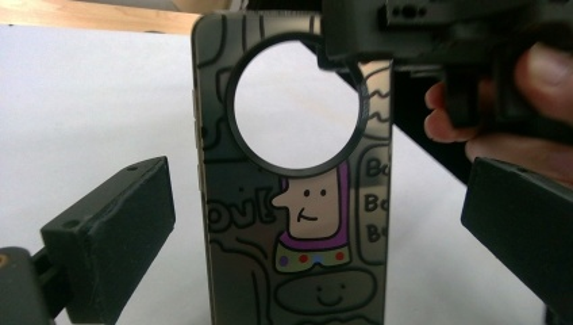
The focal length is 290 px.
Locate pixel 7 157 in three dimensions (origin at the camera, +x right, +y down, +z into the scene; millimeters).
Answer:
(-173, -3, 181)

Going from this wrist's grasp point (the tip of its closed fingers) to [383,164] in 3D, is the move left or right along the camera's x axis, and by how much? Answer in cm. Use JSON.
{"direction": "right", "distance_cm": 2.4}

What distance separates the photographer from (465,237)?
0.33 metres

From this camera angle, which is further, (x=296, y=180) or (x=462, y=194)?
(x=462, y=194)

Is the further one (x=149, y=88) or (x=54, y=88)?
(x=149, y=88)

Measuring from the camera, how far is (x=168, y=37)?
0.36 meters

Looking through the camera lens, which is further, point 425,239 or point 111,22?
point 111,22

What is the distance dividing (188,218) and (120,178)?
115mm

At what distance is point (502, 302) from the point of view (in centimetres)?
28.0

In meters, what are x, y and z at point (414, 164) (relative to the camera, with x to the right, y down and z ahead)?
(0.172, 0.002, 0.394)

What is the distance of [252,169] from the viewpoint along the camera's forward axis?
9.6 cm

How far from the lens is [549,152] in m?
0.10

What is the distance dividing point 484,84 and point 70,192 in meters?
0.24

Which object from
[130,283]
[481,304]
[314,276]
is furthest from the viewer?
[481,304]

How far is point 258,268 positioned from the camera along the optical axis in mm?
103

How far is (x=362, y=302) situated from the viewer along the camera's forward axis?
0.375 feet

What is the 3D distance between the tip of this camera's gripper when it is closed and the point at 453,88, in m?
0.08

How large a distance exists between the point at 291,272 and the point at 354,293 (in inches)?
1.08

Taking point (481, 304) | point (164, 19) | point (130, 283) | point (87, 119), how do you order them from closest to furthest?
point (130, 283)
point (87, 119)
point (481, 304)
point (164, 19)

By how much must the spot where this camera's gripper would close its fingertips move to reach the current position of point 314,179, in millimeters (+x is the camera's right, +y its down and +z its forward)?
(0, -2, -15)

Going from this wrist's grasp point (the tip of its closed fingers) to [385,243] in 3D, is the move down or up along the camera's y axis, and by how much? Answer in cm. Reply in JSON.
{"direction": "down", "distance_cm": 2.3}

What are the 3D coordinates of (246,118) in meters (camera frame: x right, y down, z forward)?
(-0.042, -0.047, 0.311)

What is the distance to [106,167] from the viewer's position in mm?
205

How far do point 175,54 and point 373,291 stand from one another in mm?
326

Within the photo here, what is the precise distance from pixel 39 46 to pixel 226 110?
0.888 feet

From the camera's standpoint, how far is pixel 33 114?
20.9 cm
